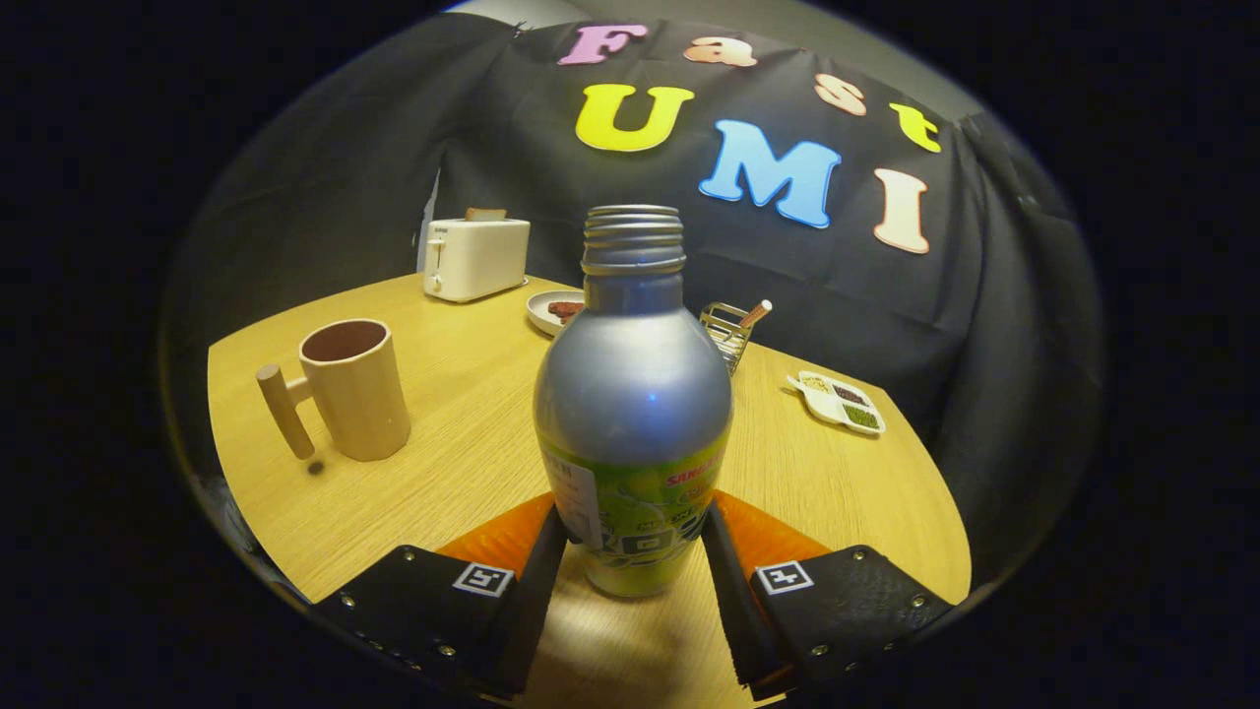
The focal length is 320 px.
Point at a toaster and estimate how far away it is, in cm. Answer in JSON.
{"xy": [475, 256], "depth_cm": 52.1}
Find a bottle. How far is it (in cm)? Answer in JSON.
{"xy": [633, 395], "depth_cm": 7.7}
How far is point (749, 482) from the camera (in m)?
0.259
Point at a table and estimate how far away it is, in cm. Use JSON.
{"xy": [472, 433], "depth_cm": 25.4}
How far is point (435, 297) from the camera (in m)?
0.551
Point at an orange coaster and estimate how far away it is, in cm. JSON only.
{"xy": [512, 537], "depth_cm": 9.6}
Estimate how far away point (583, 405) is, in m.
0.079
